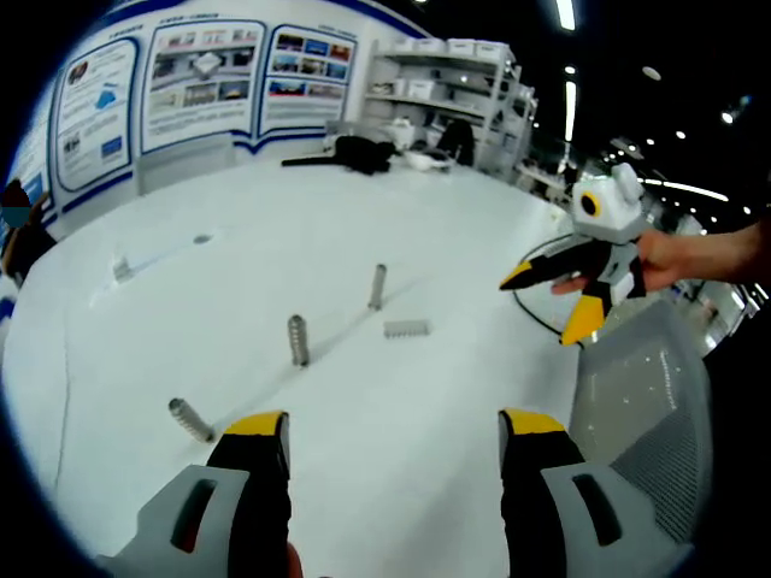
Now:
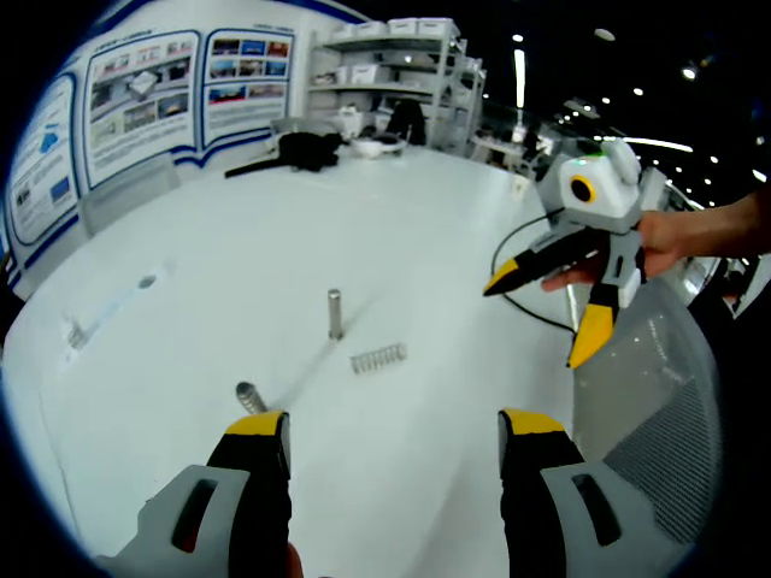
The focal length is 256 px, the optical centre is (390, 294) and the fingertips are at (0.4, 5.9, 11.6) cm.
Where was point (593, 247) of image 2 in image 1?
[600, 261]
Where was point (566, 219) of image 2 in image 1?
[577, 232]
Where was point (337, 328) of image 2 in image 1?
[377, 300]
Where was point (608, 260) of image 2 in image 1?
[606, 265]
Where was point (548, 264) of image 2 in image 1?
[558, 269]
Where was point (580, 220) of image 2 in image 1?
[587, 233]
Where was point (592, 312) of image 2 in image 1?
[584, 301]
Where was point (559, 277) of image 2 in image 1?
[567, 283]
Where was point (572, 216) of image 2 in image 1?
[581, 228]
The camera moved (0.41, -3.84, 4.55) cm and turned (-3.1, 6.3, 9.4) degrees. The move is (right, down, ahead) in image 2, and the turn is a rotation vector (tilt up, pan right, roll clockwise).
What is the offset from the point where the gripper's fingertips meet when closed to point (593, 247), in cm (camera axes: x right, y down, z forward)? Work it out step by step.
Match in image 1: (600, 261)
Lens distortion: too large to triangulate
Estimated depth ≈ 18.9 cm
Right of the camera ≈ 19.9 cm
Down from the camera ≈ -4.6 cm
Offset = (right, down, depth) − fingertips = (19.9, -4.6, 18.9) − (0.4, 5.9, 11.6) = (19.5, -10.5, 7.3) cm
Would closing now pinch that exact spot? no
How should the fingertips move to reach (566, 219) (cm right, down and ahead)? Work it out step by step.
Match in image 1: (577, 232)
Lens distortion: too large to triangulate
Estimated depth ≈ 21.3 cm
Right of the camera ≈ 18.5 cm
Down from the camera ≈ -7.9 cm
Offset = (right, down, depth) − fingertips = (18.5, -7.9, 21.3) − (0.4, 5.9, 11.6) = (18.1, -13.8, 9.7) cm
Would closing now pinch that exact spot? no
